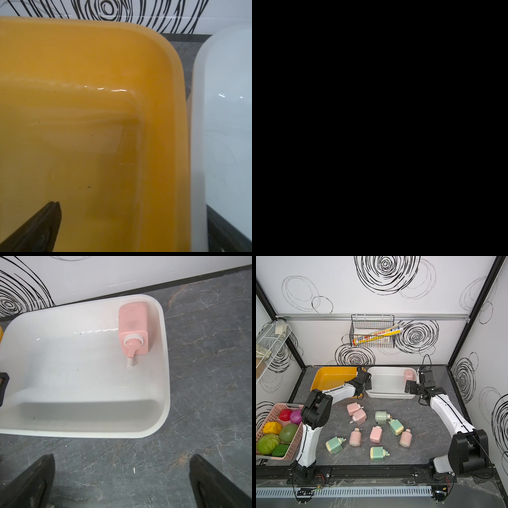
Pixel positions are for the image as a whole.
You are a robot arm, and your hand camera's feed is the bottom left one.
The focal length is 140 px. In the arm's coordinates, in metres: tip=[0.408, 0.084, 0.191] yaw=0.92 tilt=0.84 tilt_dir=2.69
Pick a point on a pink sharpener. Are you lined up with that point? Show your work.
Pink sharpener: pixel (133, 330)
Going straight down, the gripper lands at: (142, 447)
Offset right in the image ≈ -0.001 m
Offset up in the image ≈ 0.176 m
Image right, in the arm's axes = (cos(yaw), sin(yaw)) = (cos(0.92), sin(0.92)) = (0.606, 0.796)
Image up, in the arm's axes = (-sin(yaw), cos(yaw)) = (-0.796, 0.606)
Move = offset right × image right + offset up × image up = -0.001 × (0.606, 0.796) + 0.176 × (-0.796, 0.606) = (-0.141, 0.106) m
Goal = tip + move = (0.408, 0.084) + (-0.141, 0.106) = (0.267, 0.190) m
Length of the move = √((-0.141)² + 0.106²) = 0.176 m
Lined up (within 0.02 m)? 0.176 ≥ 0.02, so no
